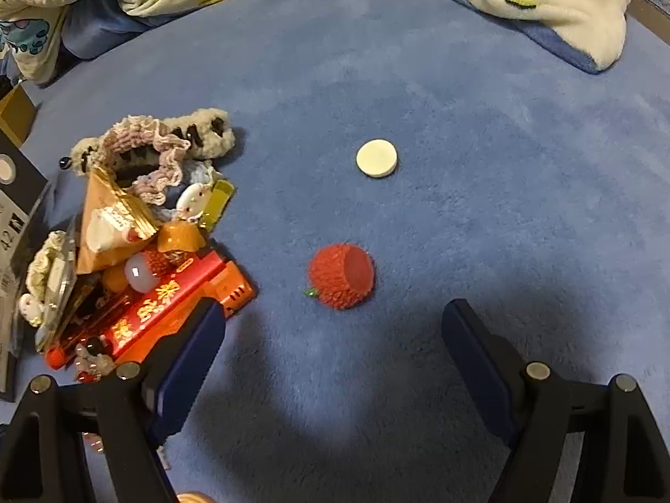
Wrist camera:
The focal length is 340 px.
[request] To grasp the pale round disc at (376, 157), what opening width is needed?
[reply] 0.020 metres.
[request] How far from the camera would you say the red knitted ball at (339, 271) is?
[reply] 0.122 metres.
[request] How far should the jaws open to grab the red knitted ball at (339, 271)?
[reply] 0.024 metres.
[request] Tell me the distance from the viewpoint to the blue bedspread at (602, 216).
[reply] 0.115 metres.
[request] how far away is the pale round disc at (376, 157) from the camera in this shot
[reply] 0.157 metres.
